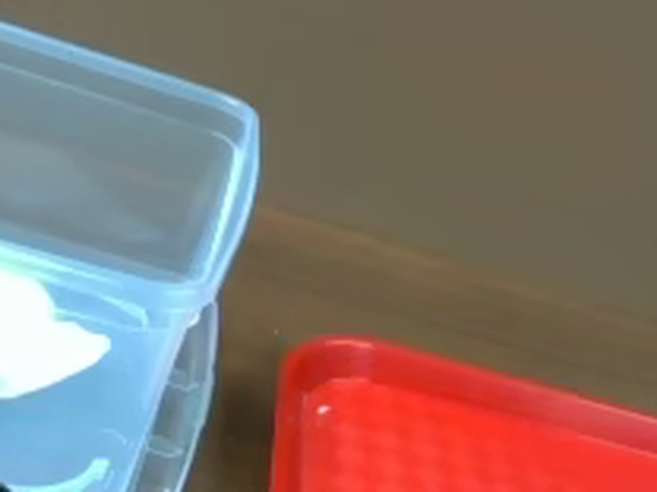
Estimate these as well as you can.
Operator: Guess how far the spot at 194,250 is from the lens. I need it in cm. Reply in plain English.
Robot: The depth of the spot at 194,250 is 45.2 cm.
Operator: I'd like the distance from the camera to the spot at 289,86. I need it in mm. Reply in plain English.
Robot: Along the camera's viewing axis, the spot at 289,86 is 589 mm out.
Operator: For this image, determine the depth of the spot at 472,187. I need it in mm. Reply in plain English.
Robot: The spot at 472,187 is at a depth of 613 mm.
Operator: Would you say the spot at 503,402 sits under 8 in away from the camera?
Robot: no
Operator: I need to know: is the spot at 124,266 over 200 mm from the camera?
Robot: yes
